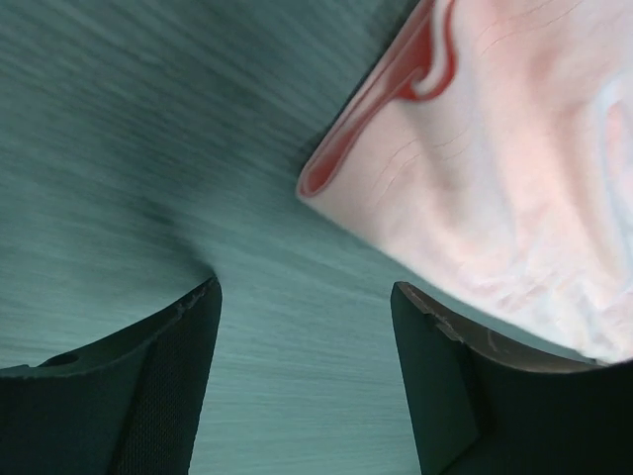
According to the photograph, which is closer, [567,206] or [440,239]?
[440,239]

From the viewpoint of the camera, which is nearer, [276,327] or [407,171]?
[407,171]

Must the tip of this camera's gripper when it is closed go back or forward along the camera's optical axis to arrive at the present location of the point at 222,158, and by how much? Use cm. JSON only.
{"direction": "back", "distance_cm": 2.7}

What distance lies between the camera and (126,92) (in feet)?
0.329

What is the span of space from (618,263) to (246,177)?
31.1 centimetres

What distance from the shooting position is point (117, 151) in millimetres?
108

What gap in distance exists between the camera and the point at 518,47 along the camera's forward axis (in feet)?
0.460

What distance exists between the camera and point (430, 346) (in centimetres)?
10.1

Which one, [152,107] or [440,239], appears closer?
[152,107]

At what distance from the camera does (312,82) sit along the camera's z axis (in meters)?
0.119

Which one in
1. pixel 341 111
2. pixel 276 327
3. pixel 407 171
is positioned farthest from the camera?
pixel 276 327

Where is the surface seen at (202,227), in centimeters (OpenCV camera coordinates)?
(-4.0, -0.4, 13.4)

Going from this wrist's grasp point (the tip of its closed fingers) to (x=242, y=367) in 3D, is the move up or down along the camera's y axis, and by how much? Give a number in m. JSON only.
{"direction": "down", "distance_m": 0.044}

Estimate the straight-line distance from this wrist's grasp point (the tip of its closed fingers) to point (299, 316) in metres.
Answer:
0.039

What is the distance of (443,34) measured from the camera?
121 mm

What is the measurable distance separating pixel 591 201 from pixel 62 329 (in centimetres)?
26.6

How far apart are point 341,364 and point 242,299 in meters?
0.092

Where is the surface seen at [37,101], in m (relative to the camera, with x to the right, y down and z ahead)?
(-0.068, -0.034, 0.094)

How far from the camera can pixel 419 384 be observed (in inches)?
4.41

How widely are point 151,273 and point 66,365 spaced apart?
0.069 meters

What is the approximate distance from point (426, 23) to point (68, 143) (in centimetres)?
11.0

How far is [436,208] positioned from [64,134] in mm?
142

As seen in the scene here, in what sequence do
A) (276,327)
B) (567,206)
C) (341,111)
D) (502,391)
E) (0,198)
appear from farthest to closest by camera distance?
1. (567,206)
2. (276,327)
3. (341,111)
4. (0,198)
5. (502,391)

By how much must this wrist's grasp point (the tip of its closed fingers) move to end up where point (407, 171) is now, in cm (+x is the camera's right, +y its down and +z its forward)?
(3.9, -4.5, 0.6)

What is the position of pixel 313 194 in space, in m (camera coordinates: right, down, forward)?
(-0.002, -0.016, 0.141)

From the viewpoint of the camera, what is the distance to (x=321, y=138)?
0.434 ft

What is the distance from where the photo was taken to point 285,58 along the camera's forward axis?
112mm
